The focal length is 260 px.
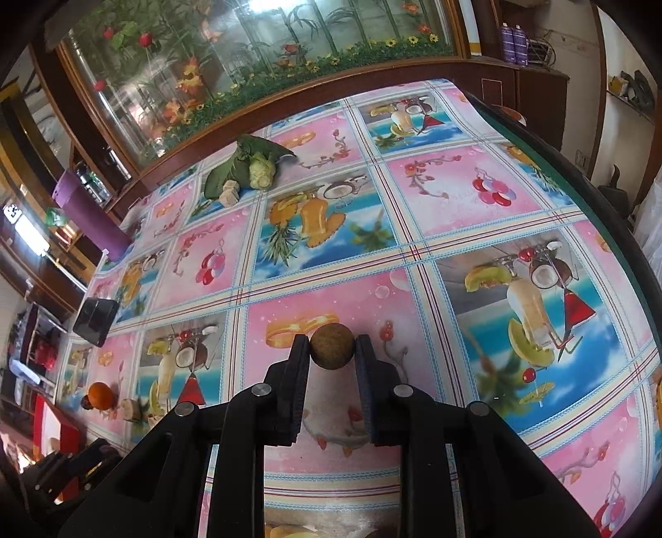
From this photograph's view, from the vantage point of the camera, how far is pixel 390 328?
153 millimetres

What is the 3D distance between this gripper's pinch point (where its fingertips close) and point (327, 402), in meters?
0.04

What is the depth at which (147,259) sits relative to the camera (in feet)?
1.06

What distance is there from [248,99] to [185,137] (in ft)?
1.22

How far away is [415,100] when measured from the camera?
0.30m

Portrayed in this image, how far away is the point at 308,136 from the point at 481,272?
1.020 ft

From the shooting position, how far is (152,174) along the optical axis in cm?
106.2

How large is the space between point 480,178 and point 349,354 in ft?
0.70

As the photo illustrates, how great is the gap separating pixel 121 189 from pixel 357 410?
172.6 centimetres

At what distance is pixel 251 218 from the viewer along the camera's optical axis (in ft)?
0.91

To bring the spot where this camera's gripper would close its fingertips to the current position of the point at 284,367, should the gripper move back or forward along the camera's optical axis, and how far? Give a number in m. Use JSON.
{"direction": "back", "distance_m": 0.032}

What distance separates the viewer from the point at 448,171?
0.23m

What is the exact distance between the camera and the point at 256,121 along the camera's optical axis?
949 mm

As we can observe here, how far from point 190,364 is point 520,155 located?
1.327ft

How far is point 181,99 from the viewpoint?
841mm

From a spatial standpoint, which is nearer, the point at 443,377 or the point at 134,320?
the point at 443,377

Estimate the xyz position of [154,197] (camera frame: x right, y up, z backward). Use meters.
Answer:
(-0.390, 0.176, -0.450)

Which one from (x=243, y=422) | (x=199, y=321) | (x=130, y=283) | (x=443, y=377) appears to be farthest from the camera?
(x=130, y=283)

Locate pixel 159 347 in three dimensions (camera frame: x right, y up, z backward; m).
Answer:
(-0.168, -0.071, -0.205)

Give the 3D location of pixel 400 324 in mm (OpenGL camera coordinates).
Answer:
(44, -30, -153)

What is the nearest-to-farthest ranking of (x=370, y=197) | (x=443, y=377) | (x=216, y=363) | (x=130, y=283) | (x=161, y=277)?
(x=443, y=377)
(x=216, y=363)
(x=370, y=197)
(x=161, y=277)
(x=130, y=283)

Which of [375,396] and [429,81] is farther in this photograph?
[429,81]

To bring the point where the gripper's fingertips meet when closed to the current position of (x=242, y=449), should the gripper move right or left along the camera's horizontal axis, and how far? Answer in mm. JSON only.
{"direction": "left", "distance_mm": 23}

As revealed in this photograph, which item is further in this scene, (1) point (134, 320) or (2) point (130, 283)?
(2) point (130, 283)

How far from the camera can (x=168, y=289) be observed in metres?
0.25

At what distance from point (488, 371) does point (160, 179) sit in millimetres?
1530

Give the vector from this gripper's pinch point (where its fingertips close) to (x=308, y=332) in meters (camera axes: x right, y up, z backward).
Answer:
(-0.015, -0.001, -0.040)
